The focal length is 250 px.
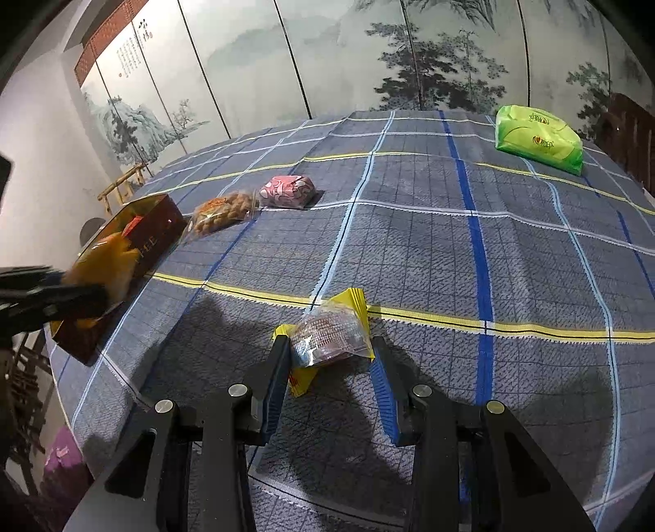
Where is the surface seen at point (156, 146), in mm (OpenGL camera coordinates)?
(-1269, 961, -1344)

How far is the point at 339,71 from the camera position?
0.771 meters

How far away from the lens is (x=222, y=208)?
0.248 metres

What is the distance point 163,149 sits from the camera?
1368 mm

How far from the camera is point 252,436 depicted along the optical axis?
64mm

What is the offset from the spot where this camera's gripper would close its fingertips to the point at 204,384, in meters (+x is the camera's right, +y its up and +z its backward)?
(-0.079, -0.031, -0.005)

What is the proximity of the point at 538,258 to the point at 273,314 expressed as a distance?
0.636 ft

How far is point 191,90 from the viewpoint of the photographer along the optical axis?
0.956 m

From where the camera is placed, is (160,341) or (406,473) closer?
(406,473)

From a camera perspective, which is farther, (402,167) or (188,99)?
(188,99)

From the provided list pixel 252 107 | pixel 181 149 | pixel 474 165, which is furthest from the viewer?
pixel 181 149

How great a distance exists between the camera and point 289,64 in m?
0.785

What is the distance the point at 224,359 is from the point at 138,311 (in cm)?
13.7

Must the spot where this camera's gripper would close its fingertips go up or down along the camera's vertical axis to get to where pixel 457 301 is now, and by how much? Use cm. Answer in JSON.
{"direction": "up", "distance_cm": 2.2}

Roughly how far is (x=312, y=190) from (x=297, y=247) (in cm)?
7.5

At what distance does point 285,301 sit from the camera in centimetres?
16.5

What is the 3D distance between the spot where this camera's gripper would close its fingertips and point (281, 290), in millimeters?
61

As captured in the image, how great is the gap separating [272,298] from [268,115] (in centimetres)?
119.4

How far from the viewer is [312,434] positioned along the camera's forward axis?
105 millimetres

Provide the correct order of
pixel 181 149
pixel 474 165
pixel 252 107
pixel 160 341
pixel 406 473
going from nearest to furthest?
pixel 406 473 → pixel 160 341 → pixel 474 165 → pixel 252 107 → pixel 181 149

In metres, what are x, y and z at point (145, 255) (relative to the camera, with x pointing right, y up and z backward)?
(-0.216, 0.026, -0.240)

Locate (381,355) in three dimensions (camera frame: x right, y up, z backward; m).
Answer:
(0.022, -0.033, -0.101)

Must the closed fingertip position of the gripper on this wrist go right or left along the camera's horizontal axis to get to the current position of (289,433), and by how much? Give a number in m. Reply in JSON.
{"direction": "left", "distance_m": 0.021}

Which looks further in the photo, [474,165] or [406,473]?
[474,165]

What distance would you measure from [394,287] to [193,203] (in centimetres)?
33.4

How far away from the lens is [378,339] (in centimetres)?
11.4

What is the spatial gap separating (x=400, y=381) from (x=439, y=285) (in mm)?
82
